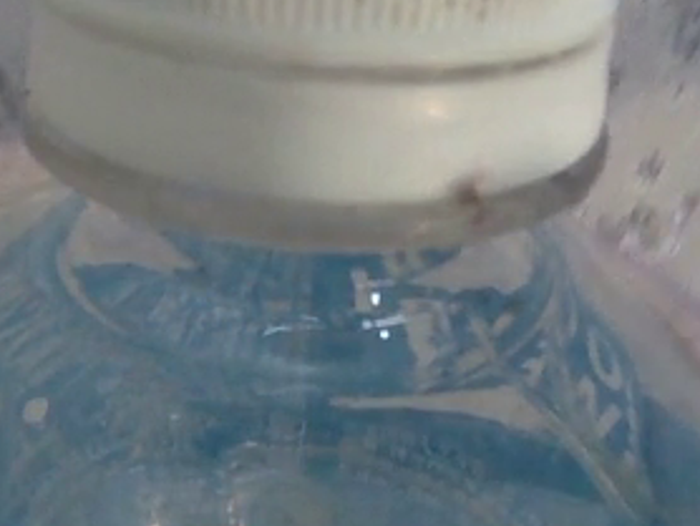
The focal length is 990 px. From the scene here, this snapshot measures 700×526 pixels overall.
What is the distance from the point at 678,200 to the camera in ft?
1.539

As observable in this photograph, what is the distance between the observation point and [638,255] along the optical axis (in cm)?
49.0

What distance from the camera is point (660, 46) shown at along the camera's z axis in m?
0.408

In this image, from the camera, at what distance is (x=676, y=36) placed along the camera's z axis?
406mm

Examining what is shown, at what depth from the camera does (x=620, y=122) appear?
433 millimetres

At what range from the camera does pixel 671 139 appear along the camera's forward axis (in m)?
0.443
